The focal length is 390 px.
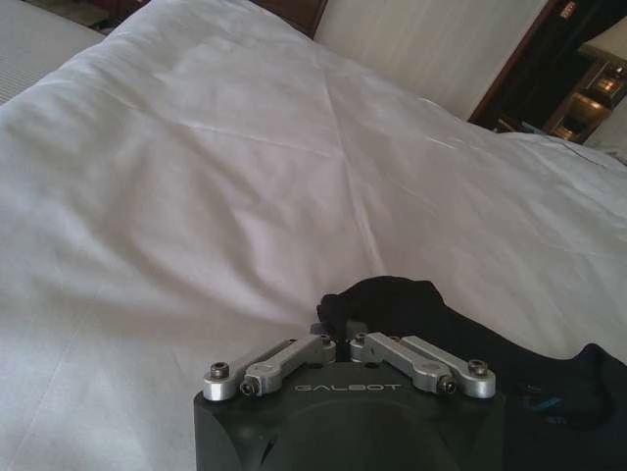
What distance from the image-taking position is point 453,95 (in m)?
3.22

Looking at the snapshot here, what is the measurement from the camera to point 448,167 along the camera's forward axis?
613 millimetres

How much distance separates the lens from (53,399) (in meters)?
0.14

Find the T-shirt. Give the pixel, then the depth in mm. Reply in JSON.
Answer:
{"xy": [392, 299], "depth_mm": 245}

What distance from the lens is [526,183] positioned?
0.76m

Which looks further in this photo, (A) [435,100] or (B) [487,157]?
(A) [435,100]

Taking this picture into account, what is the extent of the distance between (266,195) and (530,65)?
3425 millimetres

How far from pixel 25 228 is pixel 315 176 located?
9.41 inches

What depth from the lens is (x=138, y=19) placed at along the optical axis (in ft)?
2.05

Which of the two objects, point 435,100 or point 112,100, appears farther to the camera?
point 435,100

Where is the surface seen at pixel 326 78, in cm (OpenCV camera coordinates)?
(2.1, -30.1, 71.3)

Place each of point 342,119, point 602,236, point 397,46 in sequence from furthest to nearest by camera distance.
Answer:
point 397,46, point 602,236, point 342,119

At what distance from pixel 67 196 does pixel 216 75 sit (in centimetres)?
34.6

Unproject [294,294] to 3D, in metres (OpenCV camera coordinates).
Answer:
(-0.013, 0.032, 0.233)

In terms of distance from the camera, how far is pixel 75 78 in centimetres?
35.8

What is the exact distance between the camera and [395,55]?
9.807 ft

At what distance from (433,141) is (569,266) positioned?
0.31 meters

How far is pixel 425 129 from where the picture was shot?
74.5 centimetres
